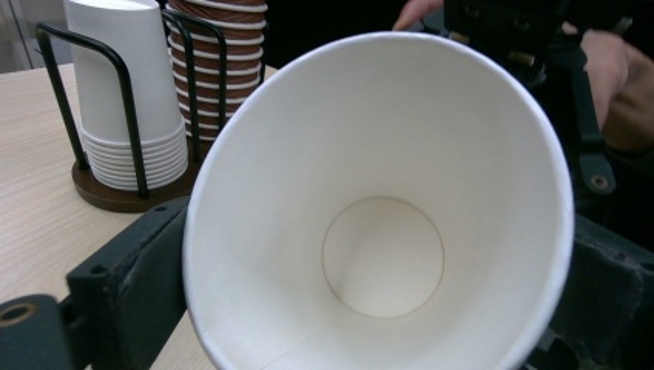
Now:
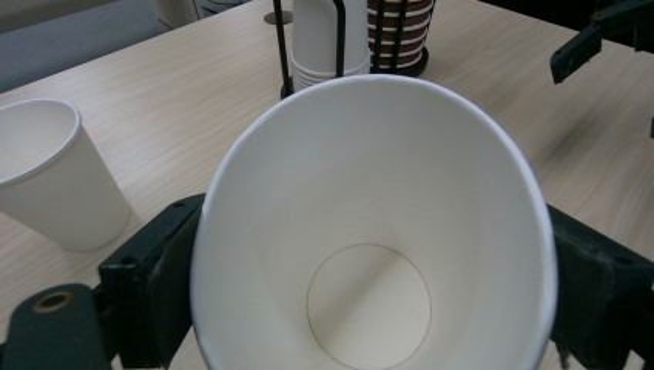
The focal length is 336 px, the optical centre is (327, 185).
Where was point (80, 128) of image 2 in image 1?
out of view
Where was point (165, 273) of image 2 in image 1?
on the gripper
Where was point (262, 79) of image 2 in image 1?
[59, 149]
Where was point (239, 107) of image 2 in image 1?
[10, 183]
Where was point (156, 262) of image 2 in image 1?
on the gripper
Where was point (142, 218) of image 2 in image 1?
out of view
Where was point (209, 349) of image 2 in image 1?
moved
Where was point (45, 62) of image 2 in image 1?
out of view
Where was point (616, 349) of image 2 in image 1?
on the gripper
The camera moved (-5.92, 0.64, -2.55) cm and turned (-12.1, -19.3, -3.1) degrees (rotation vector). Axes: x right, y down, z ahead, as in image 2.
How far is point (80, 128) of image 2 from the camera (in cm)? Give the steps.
In image 1: out of view, so can't triangulate
Estimated depth ≈ 21.0 cm
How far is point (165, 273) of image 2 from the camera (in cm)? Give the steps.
In image 1: it moves with the camera, so can't triangulate
Estimated depth ≈ 6.6 cm
